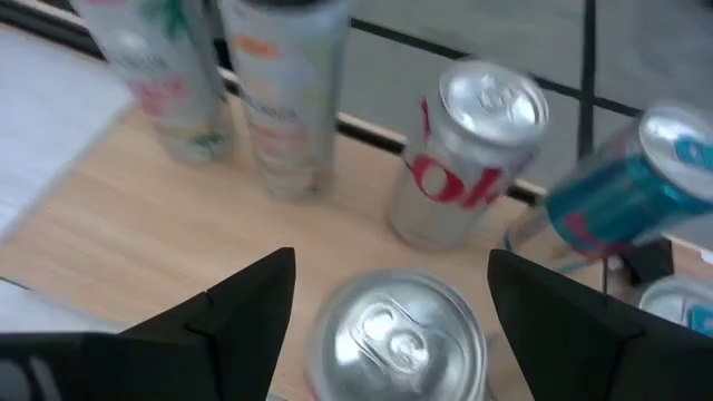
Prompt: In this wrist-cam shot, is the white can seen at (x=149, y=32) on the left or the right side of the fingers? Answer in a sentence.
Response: Horizontally, the white can seen at (x=149, y=32) is offset from the gripper to the left.

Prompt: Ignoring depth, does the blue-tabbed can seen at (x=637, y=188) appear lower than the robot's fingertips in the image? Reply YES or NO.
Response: NO.

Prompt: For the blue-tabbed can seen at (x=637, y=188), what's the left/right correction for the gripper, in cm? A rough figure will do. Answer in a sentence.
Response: Seen from the wrist camera, the blue-tabbed can seen at (x=637, y=188) is offset from the fingertips by 12 centimetres right.

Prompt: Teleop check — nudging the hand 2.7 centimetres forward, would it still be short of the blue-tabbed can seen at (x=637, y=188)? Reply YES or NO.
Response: YES

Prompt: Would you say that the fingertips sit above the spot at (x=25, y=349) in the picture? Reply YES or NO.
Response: YES.

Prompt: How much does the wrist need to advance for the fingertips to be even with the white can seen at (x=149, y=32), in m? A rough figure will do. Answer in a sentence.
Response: The fingertips would draw level with the white can seen at (x=149, y=32) after a forward move of 0.10 metres.

